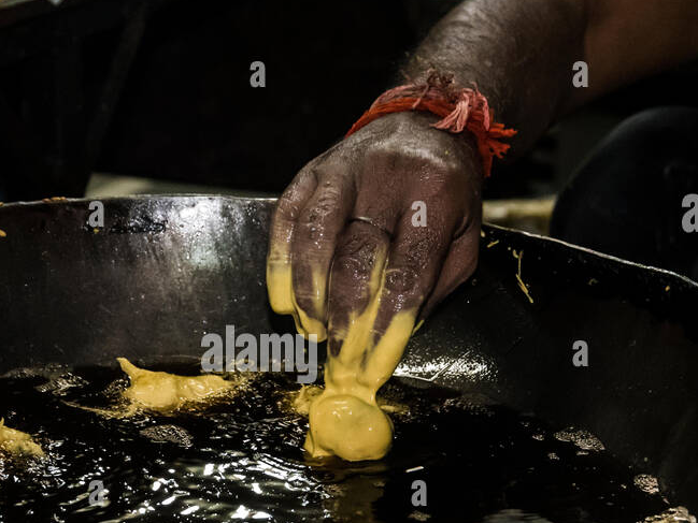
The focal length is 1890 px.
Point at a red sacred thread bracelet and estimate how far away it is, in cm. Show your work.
Position in the image: (449, 112)
Endpoints: (384, 93), (514, 135)
Apparent size = √((514 − 384)² + (135 − 93)²) = 137 px
True size ≈ 7.6 cm
Distance from the camera = focal length × true size / apparent size = 1890 × 7.6 / 137 = 104.8 cm
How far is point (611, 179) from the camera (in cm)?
136.8
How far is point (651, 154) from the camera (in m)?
1.369
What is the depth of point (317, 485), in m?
0.969
